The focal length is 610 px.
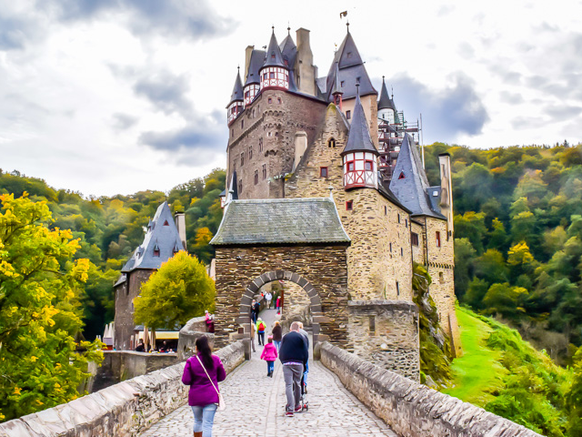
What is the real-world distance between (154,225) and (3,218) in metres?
34.0

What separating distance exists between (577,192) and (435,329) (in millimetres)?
49924

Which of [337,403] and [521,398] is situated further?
[521,398]

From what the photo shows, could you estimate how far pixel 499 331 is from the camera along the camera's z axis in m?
45.9

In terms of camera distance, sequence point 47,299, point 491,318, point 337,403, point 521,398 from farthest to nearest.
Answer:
1. point 491,318
2. point 521,398
3. point 47,299
4. point 337,403

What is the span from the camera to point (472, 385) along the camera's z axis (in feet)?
106

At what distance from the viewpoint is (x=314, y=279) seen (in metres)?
20.3

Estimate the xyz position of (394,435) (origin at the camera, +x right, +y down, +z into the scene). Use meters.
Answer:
(1.28, 2.68, 7.55)

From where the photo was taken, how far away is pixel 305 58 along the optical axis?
49.9 meters

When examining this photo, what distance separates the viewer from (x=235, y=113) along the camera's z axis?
56.2 meters

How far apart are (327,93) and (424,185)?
11.2 m

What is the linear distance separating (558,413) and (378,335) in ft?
51.8

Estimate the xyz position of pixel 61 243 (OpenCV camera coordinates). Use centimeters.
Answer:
(-748, 81, 1971)

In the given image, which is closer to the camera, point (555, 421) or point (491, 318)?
point (555, 421)

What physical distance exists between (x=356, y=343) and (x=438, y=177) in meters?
61.6

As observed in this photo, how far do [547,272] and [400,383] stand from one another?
218 feet

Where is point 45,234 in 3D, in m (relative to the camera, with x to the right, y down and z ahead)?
(-8.08, 0.52, 19.85)

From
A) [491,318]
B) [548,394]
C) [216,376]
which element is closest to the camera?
[216,376]

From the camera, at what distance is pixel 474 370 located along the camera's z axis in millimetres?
35398

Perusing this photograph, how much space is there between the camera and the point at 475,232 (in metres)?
77.6

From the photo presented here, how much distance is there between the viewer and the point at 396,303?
21251 millimetres

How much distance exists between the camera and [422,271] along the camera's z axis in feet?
133

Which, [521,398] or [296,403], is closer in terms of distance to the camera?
[296,403]
